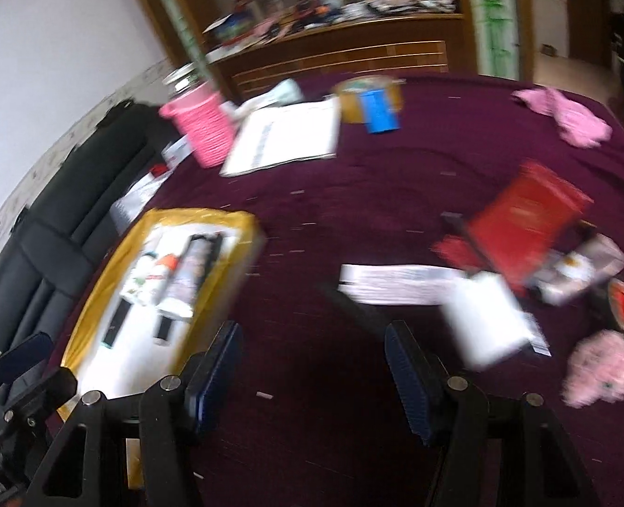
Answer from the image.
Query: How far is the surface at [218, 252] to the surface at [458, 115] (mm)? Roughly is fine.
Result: 399 mm.
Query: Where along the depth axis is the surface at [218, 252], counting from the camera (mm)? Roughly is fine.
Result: 301 mm.
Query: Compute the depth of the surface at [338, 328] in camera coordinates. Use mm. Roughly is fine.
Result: 223 mm.
